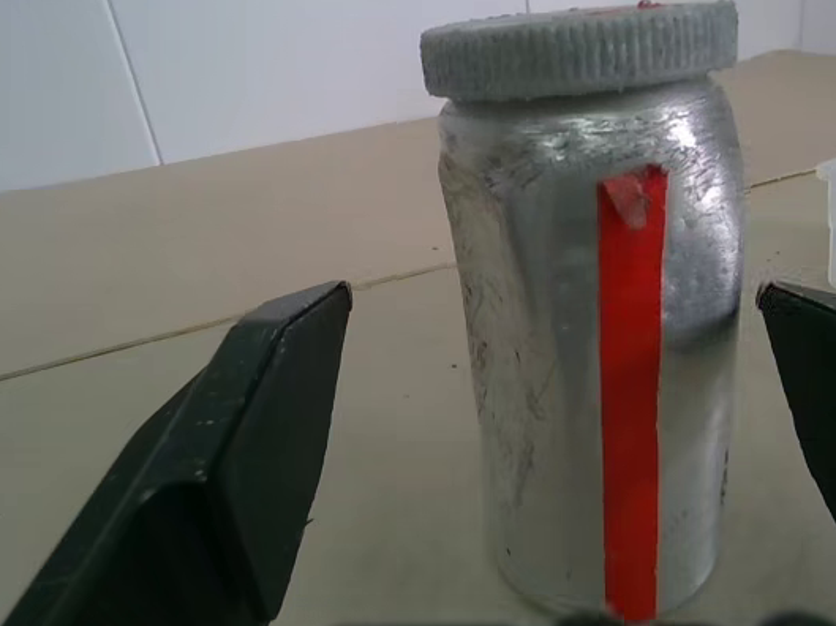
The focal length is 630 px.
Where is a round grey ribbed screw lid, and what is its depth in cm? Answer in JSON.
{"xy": [582, 43], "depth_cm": 8.1}
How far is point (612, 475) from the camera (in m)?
0.100
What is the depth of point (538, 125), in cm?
8.5
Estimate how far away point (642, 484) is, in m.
0.101
